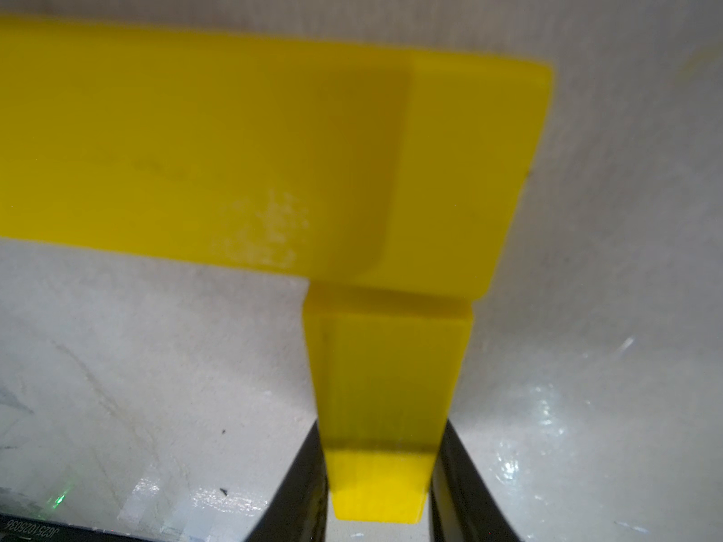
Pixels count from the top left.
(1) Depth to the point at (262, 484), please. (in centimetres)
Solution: 14 cm
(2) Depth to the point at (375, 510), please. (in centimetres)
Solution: 9 cm
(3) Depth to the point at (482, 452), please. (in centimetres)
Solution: 10 cm
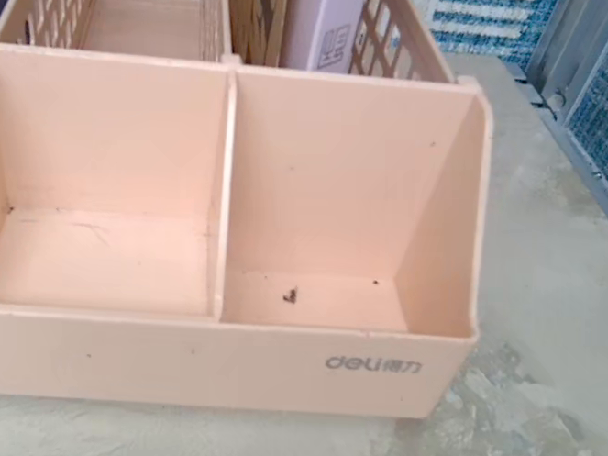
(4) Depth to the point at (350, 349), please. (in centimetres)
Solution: 20 cm
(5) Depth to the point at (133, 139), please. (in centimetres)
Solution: 21 cm
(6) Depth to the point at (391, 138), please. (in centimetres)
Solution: 22 cm
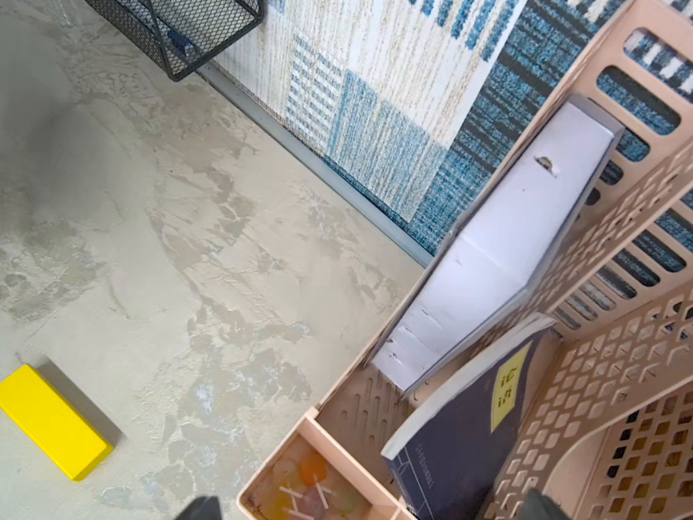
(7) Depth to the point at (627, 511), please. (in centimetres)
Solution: 30 cm
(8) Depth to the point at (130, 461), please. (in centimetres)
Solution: 32 cm
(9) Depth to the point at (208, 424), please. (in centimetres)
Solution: 34 cm
